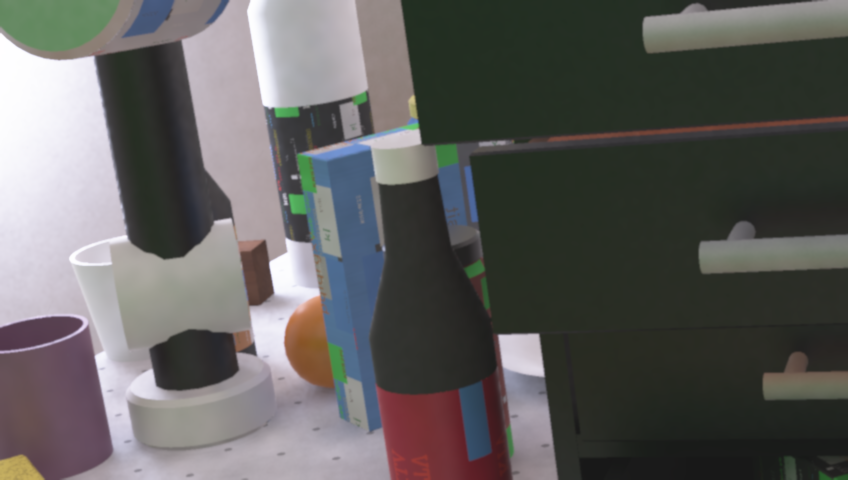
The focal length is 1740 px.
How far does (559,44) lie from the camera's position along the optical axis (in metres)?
0.573

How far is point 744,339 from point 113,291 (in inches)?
26.48

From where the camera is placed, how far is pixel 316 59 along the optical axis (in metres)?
1.398

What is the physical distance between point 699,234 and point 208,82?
4.910 feet

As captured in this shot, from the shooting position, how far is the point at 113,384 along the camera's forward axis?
4.193ft

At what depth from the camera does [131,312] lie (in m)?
1.102

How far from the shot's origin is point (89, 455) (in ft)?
3.649

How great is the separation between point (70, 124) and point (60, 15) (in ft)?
3.900

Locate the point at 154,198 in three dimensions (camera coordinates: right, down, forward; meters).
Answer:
(-0.171, -0.026, 1.100)

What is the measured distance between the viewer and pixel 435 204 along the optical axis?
2.679 ft

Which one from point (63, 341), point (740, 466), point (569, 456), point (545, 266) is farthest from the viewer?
point (63, 341)

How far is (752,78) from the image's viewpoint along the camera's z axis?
55.6cm

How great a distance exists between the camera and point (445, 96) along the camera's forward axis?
0.590m

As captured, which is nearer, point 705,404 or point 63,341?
point 705,404

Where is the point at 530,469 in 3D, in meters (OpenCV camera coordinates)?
(0.062, 0.134, 1.012)

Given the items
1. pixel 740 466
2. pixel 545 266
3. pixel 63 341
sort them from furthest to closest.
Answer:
pixel 63 341 → pixel 740 466 → pixel 545 266

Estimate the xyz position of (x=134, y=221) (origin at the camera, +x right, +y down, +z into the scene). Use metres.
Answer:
(-0.185, -0.012, 1.111)

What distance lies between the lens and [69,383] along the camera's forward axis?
1097 millimetres

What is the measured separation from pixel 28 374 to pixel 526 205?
1.747 ft

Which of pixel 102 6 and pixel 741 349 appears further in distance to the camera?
pixel 741 349

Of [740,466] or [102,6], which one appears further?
[740,466]

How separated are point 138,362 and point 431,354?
555 mm

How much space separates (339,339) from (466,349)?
0.301 metres
